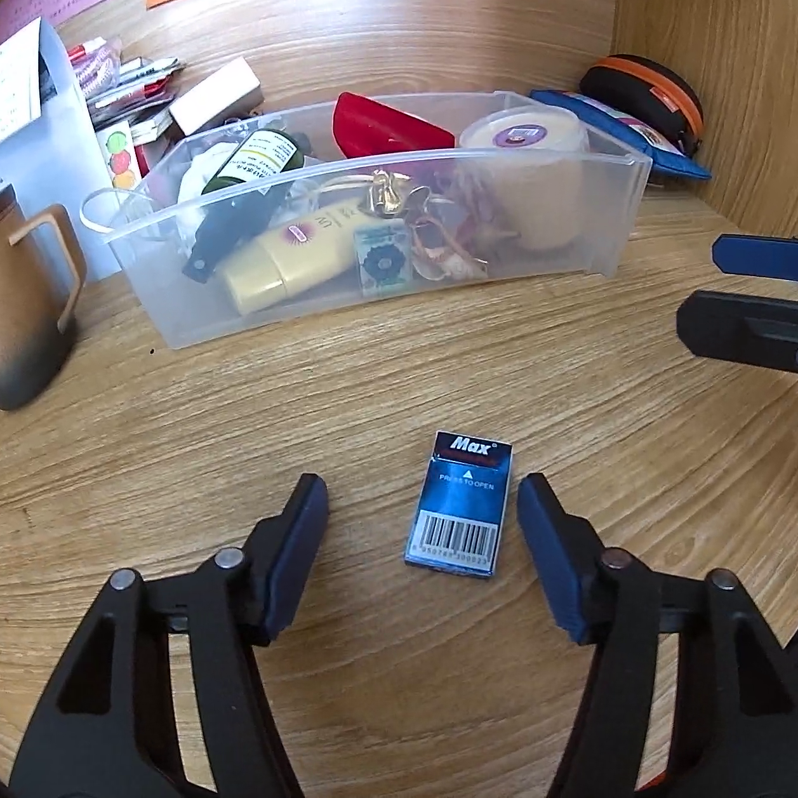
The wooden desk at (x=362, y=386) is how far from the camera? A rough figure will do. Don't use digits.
sixteen centimetres
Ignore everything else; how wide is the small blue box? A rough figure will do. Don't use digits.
three centimetres
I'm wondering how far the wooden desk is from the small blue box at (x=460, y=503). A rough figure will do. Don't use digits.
six centimetres
